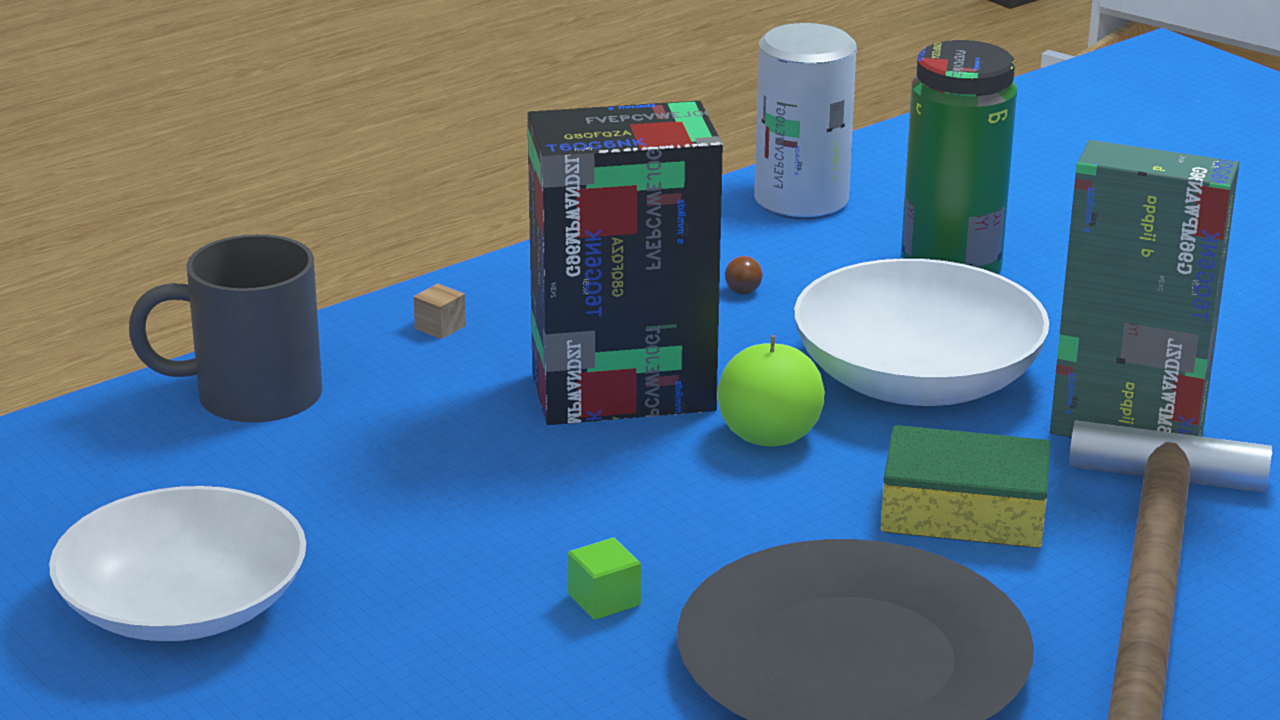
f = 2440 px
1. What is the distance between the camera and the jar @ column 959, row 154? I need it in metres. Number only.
1.54
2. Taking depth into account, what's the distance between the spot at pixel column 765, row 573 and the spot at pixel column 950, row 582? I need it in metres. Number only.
0.10
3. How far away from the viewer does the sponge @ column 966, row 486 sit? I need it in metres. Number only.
1.31
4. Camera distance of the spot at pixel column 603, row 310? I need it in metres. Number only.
1.41
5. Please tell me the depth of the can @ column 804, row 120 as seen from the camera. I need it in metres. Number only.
1.65
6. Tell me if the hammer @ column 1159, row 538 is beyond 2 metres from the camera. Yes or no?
No.
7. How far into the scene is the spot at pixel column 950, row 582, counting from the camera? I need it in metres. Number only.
1.27
